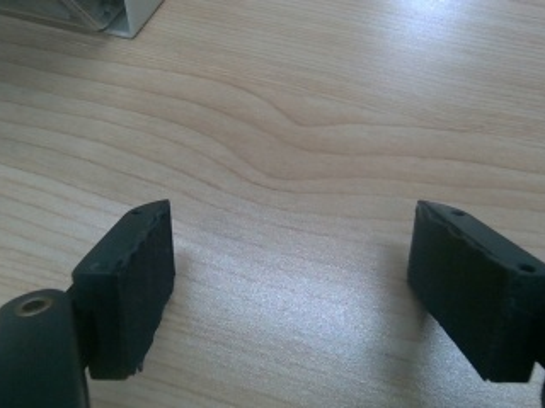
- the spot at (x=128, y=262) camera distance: 7 centimeters
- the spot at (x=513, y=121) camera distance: 14 centimeters
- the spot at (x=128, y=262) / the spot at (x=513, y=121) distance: 14 centimeters
